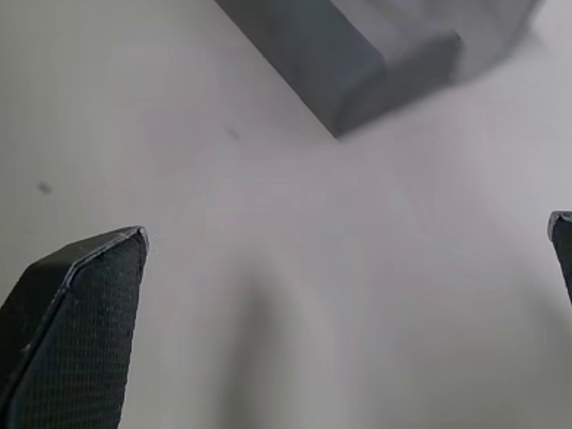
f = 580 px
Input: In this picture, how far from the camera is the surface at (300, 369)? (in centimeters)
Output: 15.2
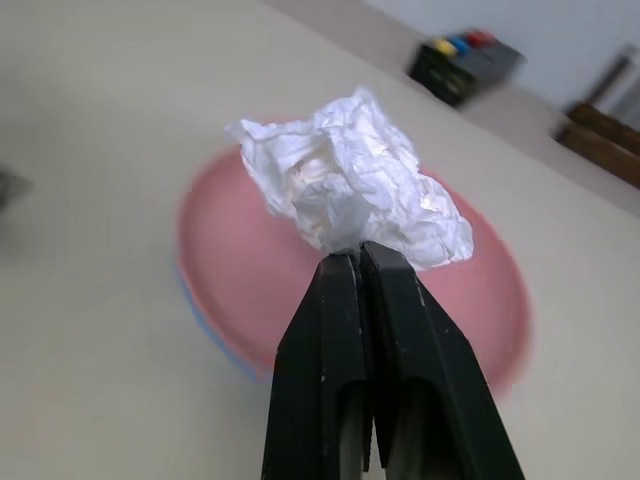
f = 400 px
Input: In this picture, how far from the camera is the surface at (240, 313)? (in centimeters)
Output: 18.7
